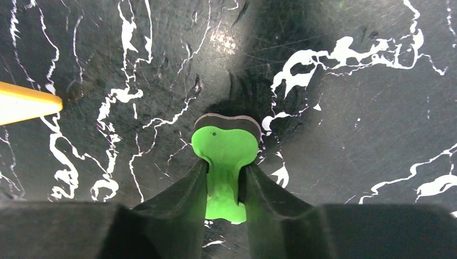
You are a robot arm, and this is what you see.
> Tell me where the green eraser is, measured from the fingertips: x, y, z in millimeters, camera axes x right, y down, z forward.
(6, -10, -24)
